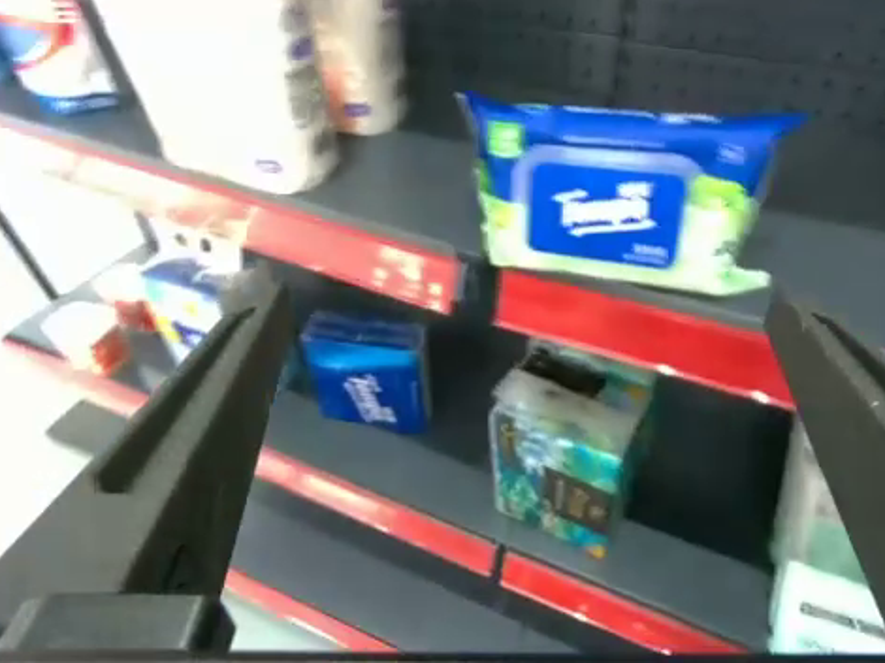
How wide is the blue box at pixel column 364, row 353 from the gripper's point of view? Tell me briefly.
About 14.6 cm, judging by the image.
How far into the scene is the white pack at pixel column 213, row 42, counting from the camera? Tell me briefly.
Looks like 42.7 cm.
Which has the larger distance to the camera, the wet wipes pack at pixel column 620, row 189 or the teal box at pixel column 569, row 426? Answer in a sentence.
The teal box, it's more distant.
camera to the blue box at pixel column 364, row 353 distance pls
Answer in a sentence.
The blue box at pixel column 364, row 353 sits about 73.4 cm away.
